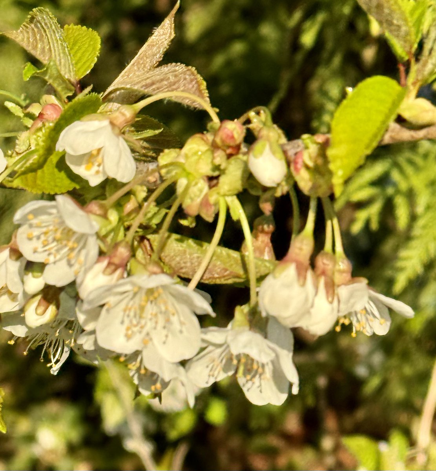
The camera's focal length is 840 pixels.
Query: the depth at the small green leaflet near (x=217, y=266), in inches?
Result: I'd say 6.7 inches.
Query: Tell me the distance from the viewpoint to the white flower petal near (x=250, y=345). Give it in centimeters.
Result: The camera is 16.6 centimeters from the white flower petal near (x=250, y=345).
